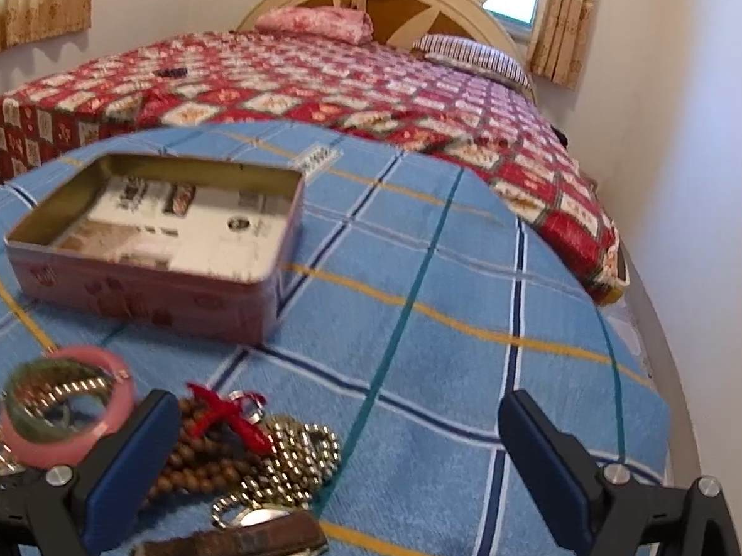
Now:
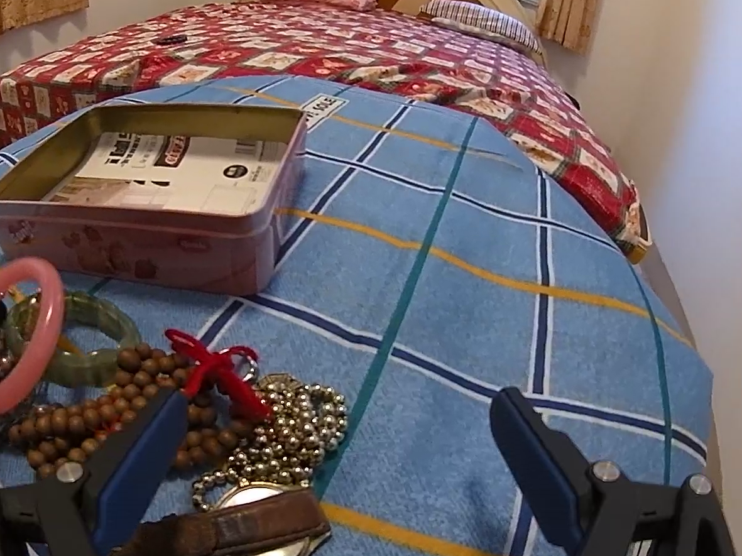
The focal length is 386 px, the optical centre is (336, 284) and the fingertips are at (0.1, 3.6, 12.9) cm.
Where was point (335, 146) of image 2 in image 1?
[330, 199]
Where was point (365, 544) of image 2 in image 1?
[355, 555]
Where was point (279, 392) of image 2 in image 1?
[283, 431]
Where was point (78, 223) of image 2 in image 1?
[101, 274]
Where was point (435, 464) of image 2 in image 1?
[413, 491]
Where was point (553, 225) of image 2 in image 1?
[527, 279]
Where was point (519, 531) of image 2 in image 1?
[483, 546]
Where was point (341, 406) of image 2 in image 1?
[335, 443]
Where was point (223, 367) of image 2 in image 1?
[235, 411]
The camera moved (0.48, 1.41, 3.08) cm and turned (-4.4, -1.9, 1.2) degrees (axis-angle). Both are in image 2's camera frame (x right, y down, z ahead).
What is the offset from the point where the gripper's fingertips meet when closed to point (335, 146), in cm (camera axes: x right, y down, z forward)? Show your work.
Match in image 1: (330, 199)
Lens distortion: too large to triangulate
Depth ≈ 32.6 cm
Right of the camera ≈ -0.1 cm
Down from the camera ≈ -12.2 cm
From the fingertips = (right, down, depth) - fingertips = (-0.1, -12.2, 32.6) - (0.1, 3.6, 12.9) = (-0.2, -15.8, 19.7) cm
If I closed now, would that point be between the fingertips? no
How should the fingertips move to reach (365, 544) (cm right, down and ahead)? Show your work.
Match in image 1: (355, 555)
Lens distortion: too large to triangulate
Depth ≈ 11.0 cm
Right of the camera ≈ 1.0 cm
Down from the camera ≈ 8.9 cm
From the fingertips = (right, down, depth) - fingertips = (1.0, 8.9, 11.0) - (0.1, 3.6, 12.9) = (0.9, 5.3, -1.9) cm
If I closed now, would that point be between the fingertips? no
